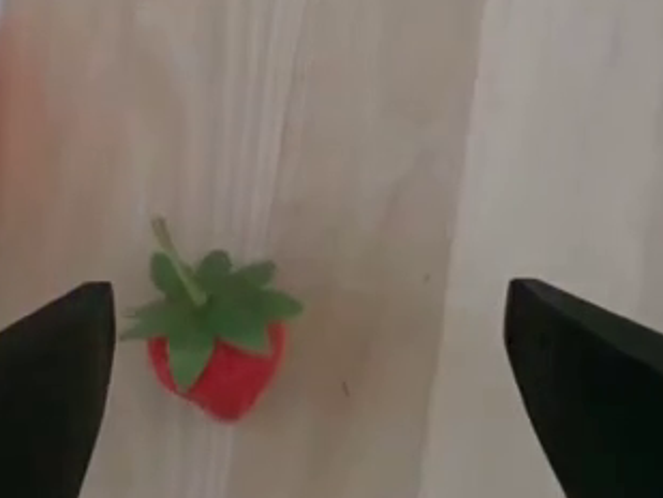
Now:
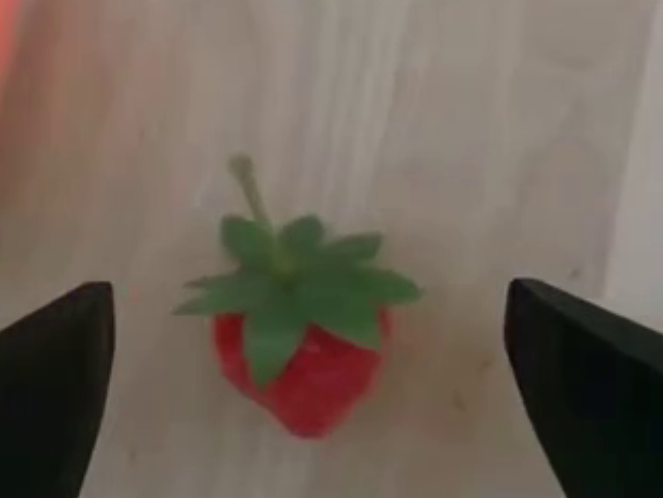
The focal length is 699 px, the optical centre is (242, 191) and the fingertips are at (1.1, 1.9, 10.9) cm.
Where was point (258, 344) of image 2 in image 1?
[179, 359]
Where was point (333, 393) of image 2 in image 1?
[242, 390]
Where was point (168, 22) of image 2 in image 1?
[101, 90]
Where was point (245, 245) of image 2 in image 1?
[168, 280]
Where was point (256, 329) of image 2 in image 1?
[176, 348]
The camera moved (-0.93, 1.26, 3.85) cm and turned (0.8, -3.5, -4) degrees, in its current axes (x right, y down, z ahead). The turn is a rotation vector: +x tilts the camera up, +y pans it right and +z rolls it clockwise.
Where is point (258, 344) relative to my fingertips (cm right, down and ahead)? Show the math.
Same point in image 1: (179, 359)
Lens distortion: small
Corrected for the turn = (179, 359) rotated by (-0.8, 3.5, 4) degrees = (210, 365)
Shift in x = 210 − 258 = -48 px
Pixels from centre = 210 − 242 = -32 px
Depth = (focal length × move right − pixels from centre × move ahead) ÷ shift = (699 × (-0.93) − (-32) × 3.85) ÷ (-48) = (-650.07 − (-123.2)) ÷ (-48) = -526.87 ÷ (-48) = 11.0 cm
Right of the camera = (x − centre x) × depth ÷ focal length = (258 − 242) × 11.0 ÷ 699 = 0.3 cm
Down from the camera = (y − centre y) × depth ÷ focal length = (344 − 191) × 11.0 ÷ 699 = 2.4 cm
From the fingertips = (right, down, depth) − fingertips = (0.3, 2.4, 11.0) − (1.1, 1.9, 10.9) = (-0.8, 0.5, 0.1) cm
If I closed now, would that point be between the fingertips? yes
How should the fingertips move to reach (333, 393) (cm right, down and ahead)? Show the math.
Same point in image 1: (242, 390)
Lens distortion: small
Corrected for the turn = (242, 390) rotated by (-0.8, 3.5, 4) degrees = (270, 402)
Shift in x = 270 − 333 = -63 px
Pixels from centre = 270 − 242 = 28 px
Depth = (focal length × move right − pixels from centre × move ahead) ÷ shift = (699 × (-0.93) − 28 × 3.85) ÷ (-63) = (-650.07 − 107.8) ÷ (-63) = -757.87 ÷ (-63) = 12.0 cm
Right of the camera = (x − centre x) × depth ÷ focal length = (333 − 242) × 12.0 ÷ 699 = 1.6 cm
Down from the camera = (y − centre y) × depth ÷ focal length = (393 − 191) × 12.0 ÷ 699 = 3.5 cm
From the fingertips = (right, down, depth) − fingertips = (1.6, 3.5, 12.0) − (1.1, 1.9, 10.9) = (0.5, 1.6, 1.1) cm
If I closed now, would that point be between the fingertips? no
